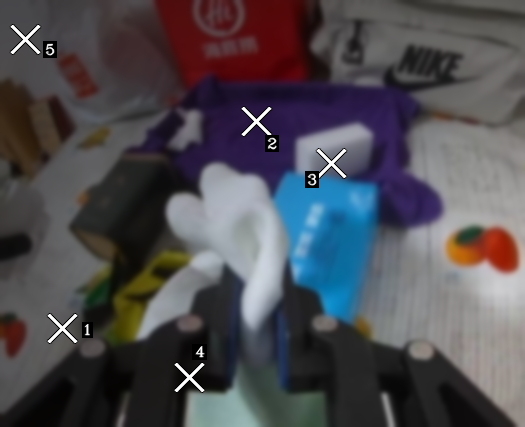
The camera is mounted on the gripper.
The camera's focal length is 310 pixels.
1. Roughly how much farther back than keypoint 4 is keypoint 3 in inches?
Estimated 9.3 inches.
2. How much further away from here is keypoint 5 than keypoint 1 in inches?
About 13.7 inches further away.
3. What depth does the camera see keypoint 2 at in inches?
Close to 17.6 inches.
